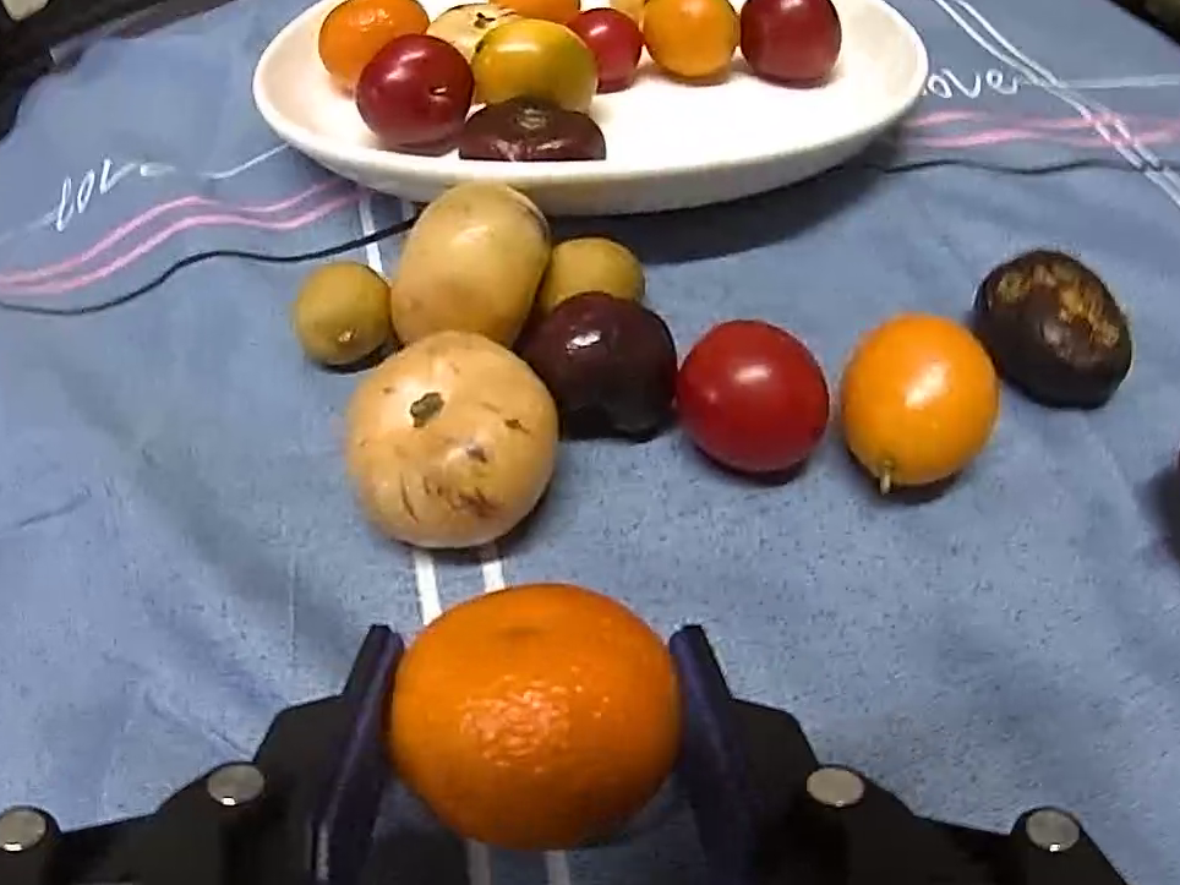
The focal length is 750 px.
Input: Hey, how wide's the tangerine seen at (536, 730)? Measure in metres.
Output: 0.041 m
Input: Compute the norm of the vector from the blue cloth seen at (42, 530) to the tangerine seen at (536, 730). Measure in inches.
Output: 5.6 in
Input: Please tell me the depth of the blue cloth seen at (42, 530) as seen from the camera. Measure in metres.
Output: 0.159 m
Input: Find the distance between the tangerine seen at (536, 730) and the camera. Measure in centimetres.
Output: 9.1 cm
